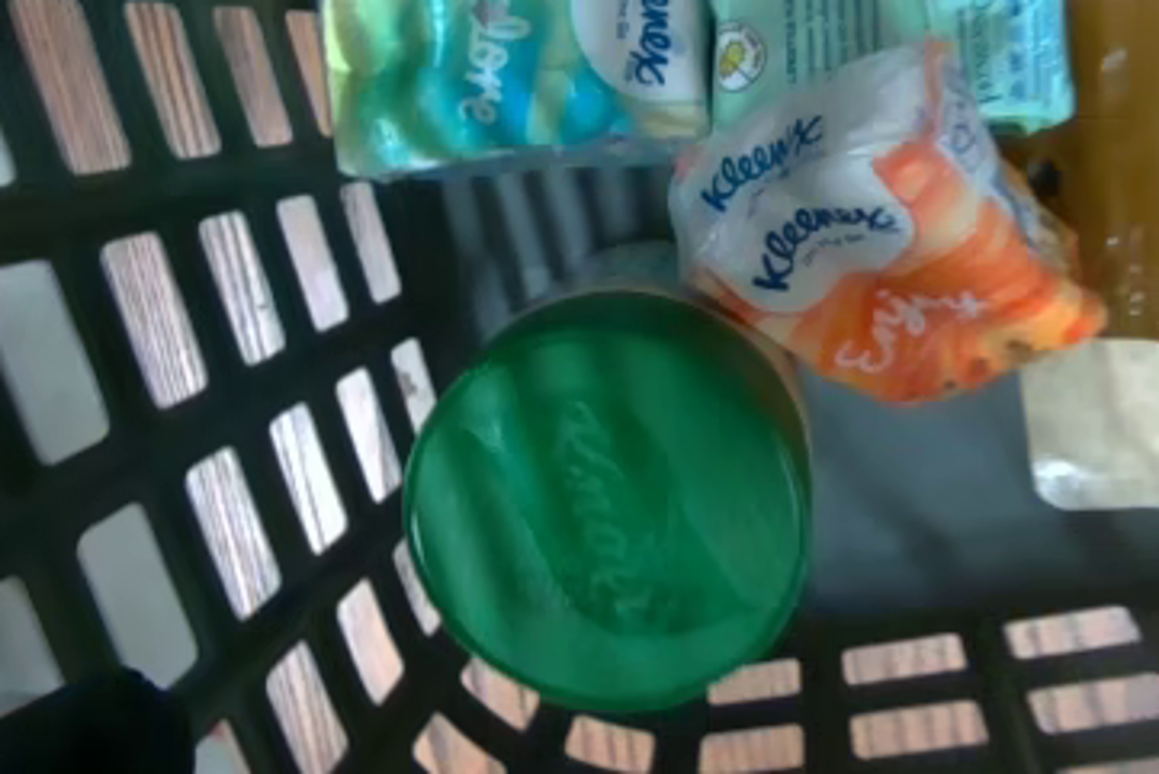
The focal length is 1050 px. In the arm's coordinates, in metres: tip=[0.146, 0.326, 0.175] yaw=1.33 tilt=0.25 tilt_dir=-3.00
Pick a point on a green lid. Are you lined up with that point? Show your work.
Green lid: at (608, 486)
Where the gripper would land: (709, 480)
Error right in the picture ≈ -0.016 m
Error up in the picture ≈ -0.002 m
Picture right, in the arm's axes = (cos(yaw), sin(yaw)) = (cos(1.33), sin(1.33)) = (0.238, 0.971)
Picture up, in the arm's axes = (-sin(yaw), cos(yaw)) = (-0.971, 0.238)
Move = error right * picture right + error up * picture up = -0.016 * (0.238, 0.971) + (-0.002) * (-0.971, 0.238) = (-0.002, -0.016) m
Target = tip + move = (0.146, 0.326) + (-0.002, -0.016) = (0.144, 0.310) m
Length of the move = sqrt((-0.002)^2 + (-0.016)^2) = 0.016 m
Lined up (within 0.02 m)? 0.016 < 0.02, so yes
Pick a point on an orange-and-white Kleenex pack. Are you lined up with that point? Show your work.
Orange-and-white Kleenex pack: at (871, 239)
Where the gripper would land: (709, 480)
Error right in the picture ≈ 0.025 m
Error up in the picture ≈ 0.037 m
Picture right, in the arm's axes = (cos(yaw), sin(yaw)) = (cos(1.33), sin(1.33)) = (0.238, 0.971)
Picture up, in the arm's axes = (-sin(yaw), cos(yaw)) = (-0.971, 0.238)
Move = error right * picture right + error up * picture up = 0.025 * (0.238, 0.971) + 0.037 * (-0.971, 0.238) = (-0.030, 0.033) m
Target = tip + move = (0.146, 0.326) + (-0.030, 0.033) = (0.116, 0.359) m
Length of the move = sqrt((-0.030)^2 + 0.033^2) = 0.045 m
Lined up (within 0.02 m)? 0.045 >= 0.02, so no
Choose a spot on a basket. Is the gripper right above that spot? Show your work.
Basket: at (65, 287)
Where the gripper would land: (709, 480)
Error right in the picture ≈ -0.088 m
Error up in the picture ≈ 0.032 m
Picture right, in the arm's axes = (cos(yaw), sin(yaw)) = (cos(1.33), sin(1.33)) = (0.238, 0.971)
Picture up, in the arm's axes = (-sin(yaw), cos(yaw)) = (-0.971, 0.238)
Move = error right * picture right + error up * picture up = -0.088 * (0.238, 0.971) + 0.032 * (-0.971, 0.238) = (-0.052, -0.078) m
Target = tip + move = (0.146, 0.326) + (-0.052, -0.078) = (0.094, 0.248) m
Length of the move = sqrt((-0.052)^2 + (-0.078)^2) = 0.094 m
Lined up (within 0.02 m)? 0.094 >= 0.02, so no
